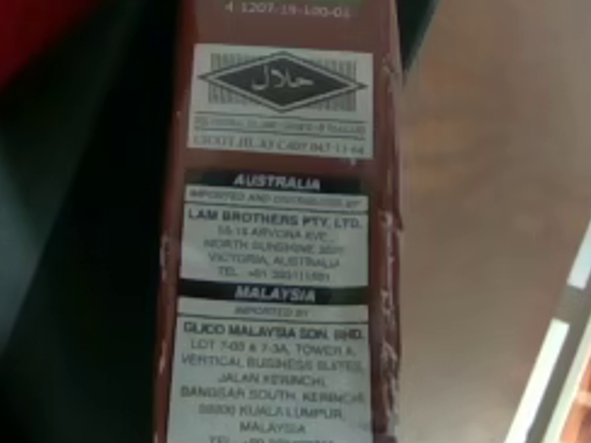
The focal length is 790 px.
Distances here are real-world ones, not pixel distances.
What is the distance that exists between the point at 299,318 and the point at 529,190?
1.736 ft

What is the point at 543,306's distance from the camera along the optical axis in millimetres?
755

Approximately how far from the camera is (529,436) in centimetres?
110.1

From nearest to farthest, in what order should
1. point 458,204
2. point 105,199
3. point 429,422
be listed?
point 105,199
point 458,204
point 429,422

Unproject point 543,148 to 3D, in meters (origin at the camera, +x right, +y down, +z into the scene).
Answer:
(0.179, -0.053, 0.573)

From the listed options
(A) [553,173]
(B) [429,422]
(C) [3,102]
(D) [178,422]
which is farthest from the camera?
(A) [553,173]

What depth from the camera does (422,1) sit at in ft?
0.530

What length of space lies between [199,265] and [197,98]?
0.017 m

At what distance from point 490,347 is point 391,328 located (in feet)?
1.936

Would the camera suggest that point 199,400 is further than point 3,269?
No

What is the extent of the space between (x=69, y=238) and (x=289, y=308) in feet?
0.457

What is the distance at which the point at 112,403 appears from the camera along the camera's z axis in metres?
0.182

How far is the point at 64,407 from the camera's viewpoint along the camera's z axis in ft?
0.619

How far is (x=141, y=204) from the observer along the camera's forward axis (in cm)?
18.9

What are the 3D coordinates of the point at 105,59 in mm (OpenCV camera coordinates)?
(-48, -41, 196)

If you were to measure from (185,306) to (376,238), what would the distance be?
19mm

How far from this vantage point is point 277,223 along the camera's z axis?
0.243 feet

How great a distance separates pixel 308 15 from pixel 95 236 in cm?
12.9

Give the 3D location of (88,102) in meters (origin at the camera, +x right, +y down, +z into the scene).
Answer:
(-0.053, -0.030, 0.197)

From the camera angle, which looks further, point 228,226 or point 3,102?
point 3,102

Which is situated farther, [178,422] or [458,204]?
[458,204]

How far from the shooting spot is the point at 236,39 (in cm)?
7.8

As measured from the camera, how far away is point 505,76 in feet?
1.485
